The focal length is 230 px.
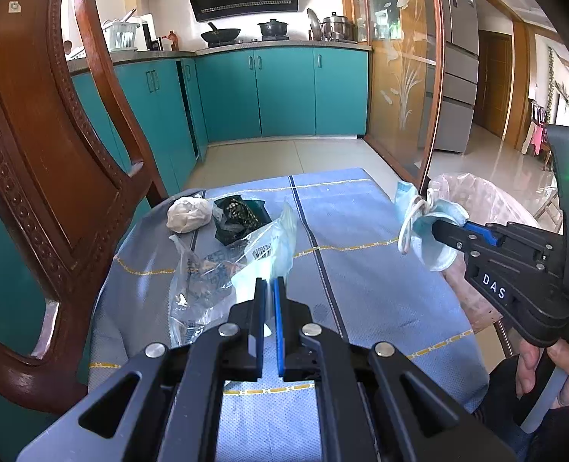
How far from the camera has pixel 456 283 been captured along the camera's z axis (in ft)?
0.820

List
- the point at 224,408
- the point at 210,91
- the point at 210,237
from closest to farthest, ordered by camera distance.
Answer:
the point at 224,408
the point at 210,237
the point at 210,91

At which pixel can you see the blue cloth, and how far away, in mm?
[373,286], 248 mm

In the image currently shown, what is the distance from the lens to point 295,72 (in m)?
1.397

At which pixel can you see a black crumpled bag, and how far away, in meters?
[238,219], 0.297 meters

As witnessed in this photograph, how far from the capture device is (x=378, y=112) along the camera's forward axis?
57.82 inches

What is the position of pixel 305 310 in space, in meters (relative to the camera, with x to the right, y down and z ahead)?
(0.009, 0.033, 0.092)

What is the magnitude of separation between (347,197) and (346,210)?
0.119 ft

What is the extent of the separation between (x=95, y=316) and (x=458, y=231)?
0.352 metres

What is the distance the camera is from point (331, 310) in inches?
9.13

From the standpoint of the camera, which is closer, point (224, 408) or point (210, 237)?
point (224, 408)

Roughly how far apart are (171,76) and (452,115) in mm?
2131

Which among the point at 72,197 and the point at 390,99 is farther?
the point at 390,99

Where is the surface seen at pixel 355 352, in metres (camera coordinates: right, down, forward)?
(0.025, 0.041, 0.069)

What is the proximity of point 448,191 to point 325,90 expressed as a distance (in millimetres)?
1550

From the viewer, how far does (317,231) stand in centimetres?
32.2

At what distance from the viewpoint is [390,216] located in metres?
0.334

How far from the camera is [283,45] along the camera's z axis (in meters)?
1.254

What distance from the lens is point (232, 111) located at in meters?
1.560

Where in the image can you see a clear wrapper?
(216, 270)
